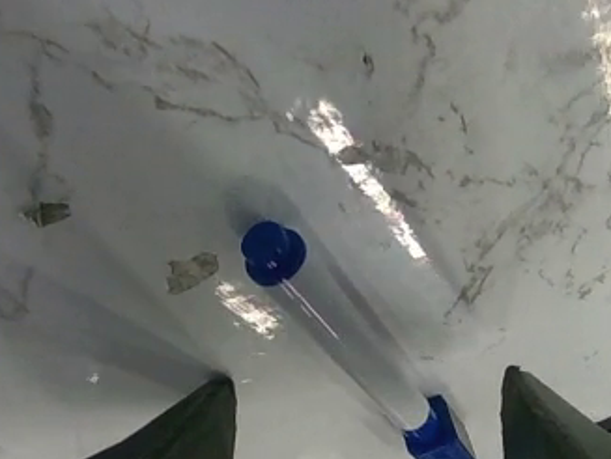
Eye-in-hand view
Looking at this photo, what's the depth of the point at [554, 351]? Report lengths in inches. Around 6.6 inches.
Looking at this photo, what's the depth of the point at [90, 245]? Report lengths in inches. Around 4.3 inches.
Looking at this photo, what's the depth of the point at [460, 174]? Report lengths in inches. Around 4.5 inches.
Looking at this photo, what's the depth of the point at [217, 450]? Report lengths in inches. Around 5.2 inches.
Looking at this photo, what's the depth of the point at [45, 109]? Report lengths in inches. Around 3.6 inches.
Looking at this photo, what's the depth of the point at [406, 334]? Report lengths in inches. Around 5.8 inches.
